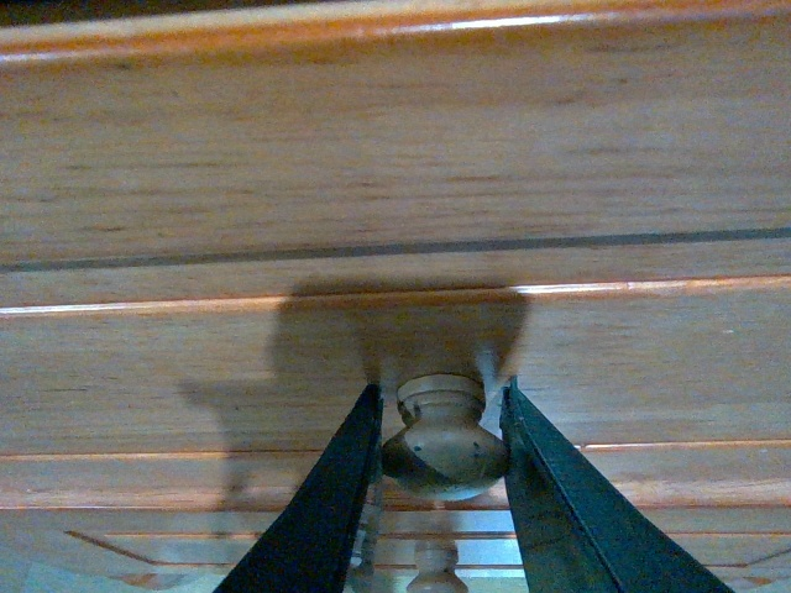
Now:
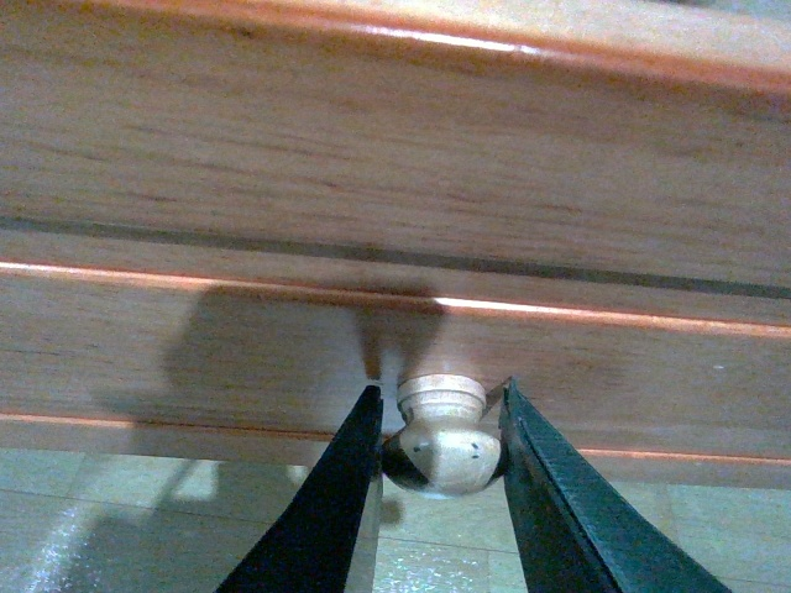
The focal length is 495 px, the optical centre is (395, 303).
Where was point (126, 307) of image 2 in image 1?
moved
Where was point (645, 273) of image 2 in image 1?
moved
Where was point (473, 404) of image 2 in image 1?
moved
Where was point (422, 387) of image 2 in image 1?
moved
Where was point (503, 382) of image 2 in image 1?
moved
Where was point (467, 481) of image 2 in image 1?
moved
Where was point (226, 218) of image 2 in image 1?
moved
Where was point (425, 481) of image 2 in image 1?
moved
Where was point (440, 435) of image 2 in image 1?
moved
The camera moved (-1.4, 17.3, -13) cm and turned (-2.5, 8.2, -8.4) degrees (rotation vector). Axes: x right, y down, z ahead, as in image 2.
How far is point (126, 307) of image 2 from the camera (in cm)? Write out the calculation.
Same point in image 1: it moved, so can't triangulate
Depth by eye: about 7.5 cm
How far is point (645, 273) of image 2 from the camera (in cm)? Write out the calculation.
Same point in image 1: it moved, so can't triangulate
Depth by eye: about 6.8 cm
